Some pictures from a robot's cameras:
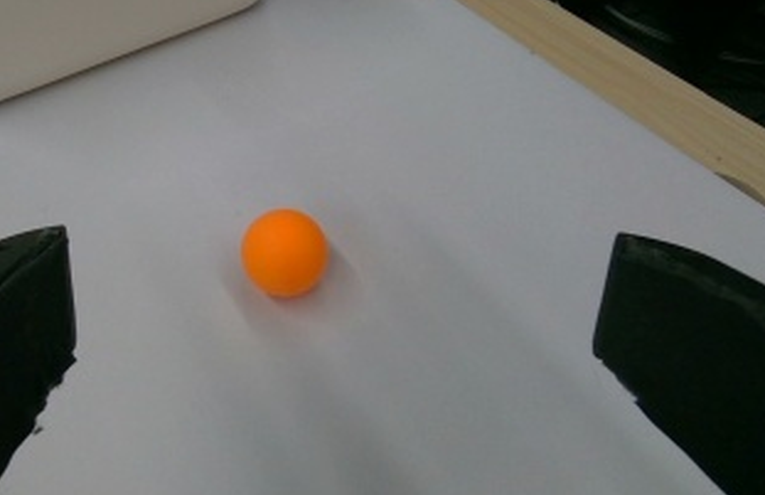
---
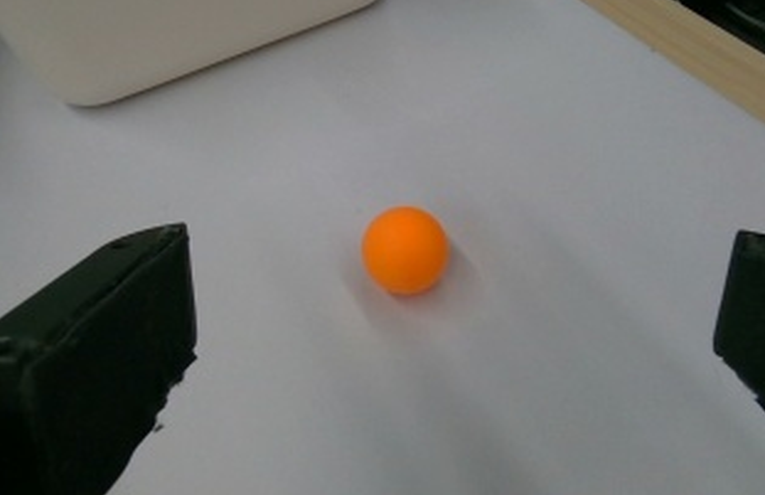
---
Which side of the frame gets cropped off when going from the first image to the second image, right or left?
right
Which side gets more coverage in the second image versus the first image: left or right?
left
